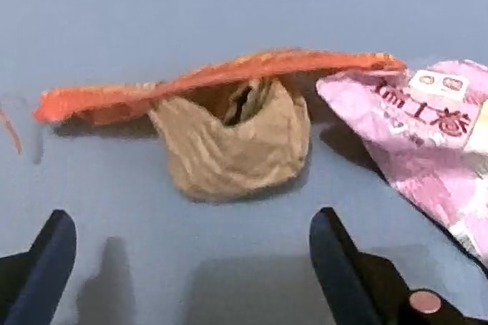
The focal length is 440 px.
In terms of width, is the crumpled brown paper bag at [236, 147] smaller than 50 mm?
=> yep
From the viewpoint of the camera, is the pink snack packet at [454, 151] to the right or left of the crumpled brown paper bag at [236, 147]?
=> right
